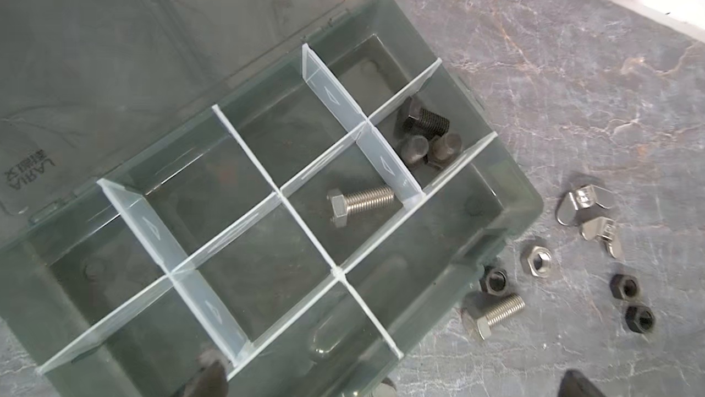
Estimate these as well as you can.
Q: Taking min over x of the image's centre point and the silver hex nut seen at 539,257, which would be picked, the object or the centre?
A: the centre
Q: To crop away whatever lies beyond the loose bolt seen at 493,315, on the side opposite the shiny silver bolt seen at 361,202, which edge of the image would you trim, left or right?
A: right
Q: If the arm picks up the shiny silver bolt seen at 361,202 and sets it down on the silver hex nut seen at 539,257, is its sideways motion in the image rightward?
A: yes
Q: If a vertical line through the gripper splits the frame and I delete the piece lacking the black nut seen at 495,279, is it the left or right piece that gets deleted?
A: left
